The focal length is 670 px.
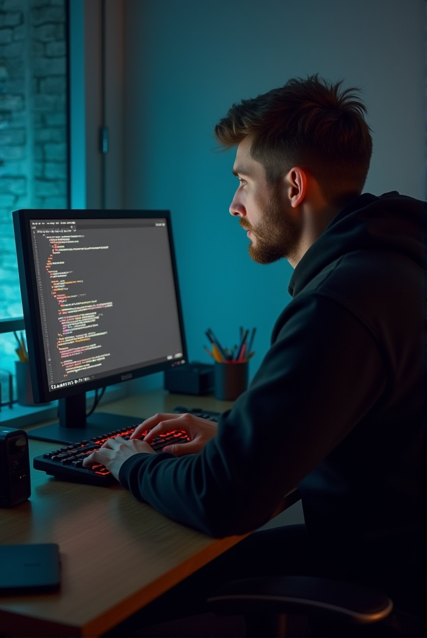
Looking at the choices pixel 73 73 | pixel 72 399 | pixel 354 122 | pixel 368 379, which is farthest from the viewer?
pixel 73 73

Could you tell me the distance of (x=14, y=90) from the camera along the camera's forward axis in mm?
1921

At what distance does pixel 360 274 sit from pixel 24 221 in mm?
717

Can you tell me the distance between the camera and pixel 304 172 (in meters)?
1.31

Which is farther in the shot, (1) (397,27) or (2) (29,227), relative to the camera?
(1) (397,27)

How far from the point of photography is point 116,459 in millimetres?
1227

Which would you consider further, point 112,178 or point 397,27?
point 112,178

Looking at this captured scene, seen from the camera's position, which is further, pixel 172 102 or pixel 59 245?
pixel 172 102

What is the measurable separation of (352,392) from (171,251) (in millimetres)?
985

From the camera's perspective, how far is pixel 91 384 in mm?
1548

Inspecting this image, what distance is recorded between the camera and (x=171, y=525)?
1.07 meters

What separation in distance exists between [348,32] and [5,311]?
1.25 m

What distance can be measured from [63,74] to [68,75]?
0.02 m

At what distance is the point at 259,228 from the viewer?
143 centimetres

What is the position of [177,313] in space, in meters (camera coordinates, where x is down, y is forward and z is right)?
(-0.02, 1.85, -0.10)

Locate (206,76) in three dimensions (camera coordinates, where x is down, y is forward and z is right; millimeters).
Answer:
(-768, 2135, -21)

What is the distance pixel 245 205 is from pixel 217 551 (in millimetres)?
743

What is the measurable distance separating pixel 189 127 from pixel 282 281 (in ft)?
1.92

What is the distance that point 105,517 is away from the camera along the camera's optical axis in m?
1.10

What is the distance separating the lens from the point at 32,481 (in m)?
1.27

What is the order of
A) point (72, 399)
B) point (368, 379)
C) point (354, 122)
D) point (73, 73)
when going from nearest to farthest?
point (368, 379), point (354, 122), point (72, 399), point (73, 73)

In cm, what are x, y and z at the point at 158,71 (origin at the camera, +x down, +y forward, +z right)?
(-81, 220, -18)

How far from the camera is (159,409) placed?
6.00 ft
